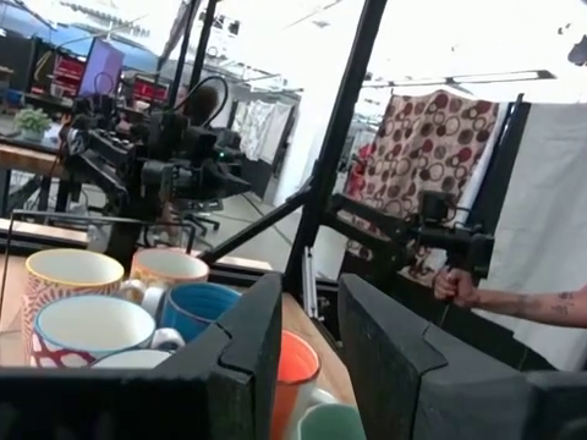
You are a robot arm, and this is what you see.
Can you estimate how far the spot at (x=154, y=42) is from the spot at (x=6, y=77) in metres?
2.12 m
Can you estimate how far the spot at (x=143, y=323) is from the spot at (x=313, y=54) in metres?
5.44 m
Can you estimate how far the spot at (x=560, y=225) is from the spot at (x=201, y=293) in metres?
2.28 m
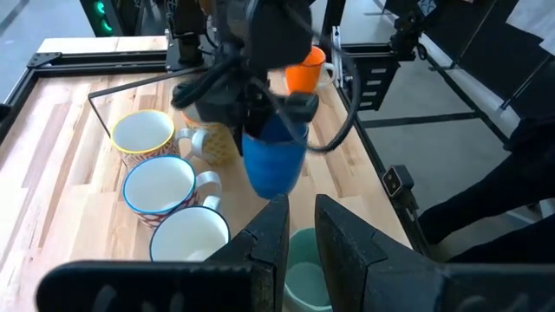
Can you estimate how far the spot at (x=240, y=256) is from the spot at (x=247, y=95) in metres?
0.25 m
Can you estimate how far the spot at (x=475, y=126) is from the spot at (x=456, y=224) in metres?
1.29 m
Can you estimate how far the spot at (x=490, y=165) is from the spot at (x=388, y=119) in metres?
0.70 m
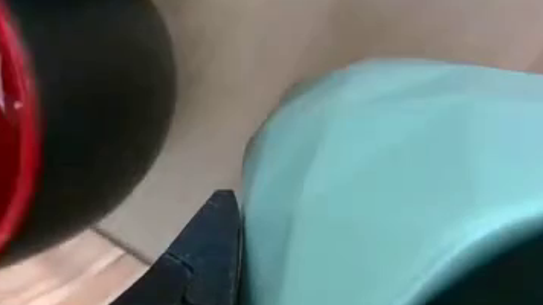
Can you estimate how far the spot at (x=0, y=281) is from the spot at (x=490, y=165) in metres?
0.25 m
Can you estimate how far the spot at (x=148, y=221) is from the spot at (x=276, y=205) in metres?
0.13 m
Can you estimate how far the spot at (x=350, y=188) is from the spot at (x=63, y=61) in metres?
0.06 m
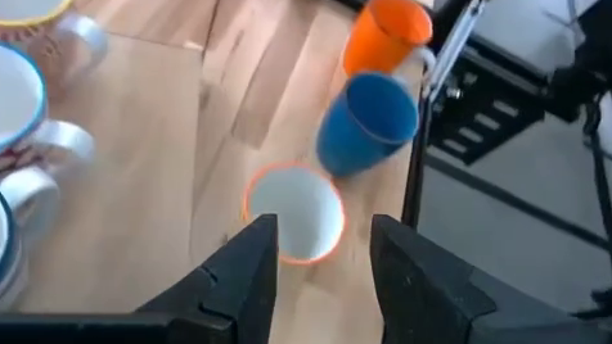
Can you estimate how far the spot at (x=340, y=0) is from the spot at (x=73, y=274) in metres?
0.53 m
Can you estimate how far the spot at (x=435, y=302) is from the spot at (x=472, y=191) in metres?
1.90 m
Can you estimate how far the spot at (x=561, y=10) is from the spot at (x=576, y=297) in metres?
2.17 m
